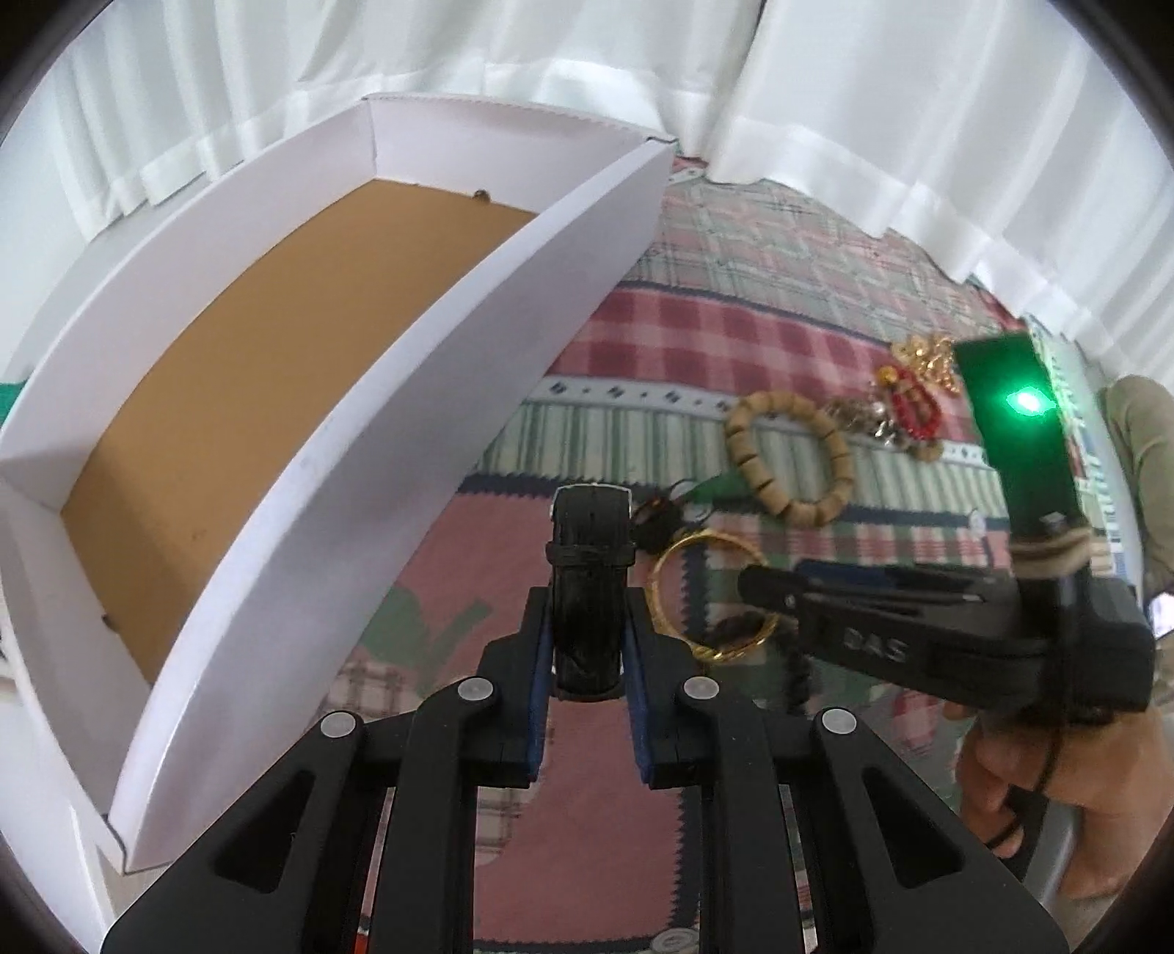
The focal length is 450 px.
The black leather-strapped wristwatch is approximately 1.7 centimeters in width.
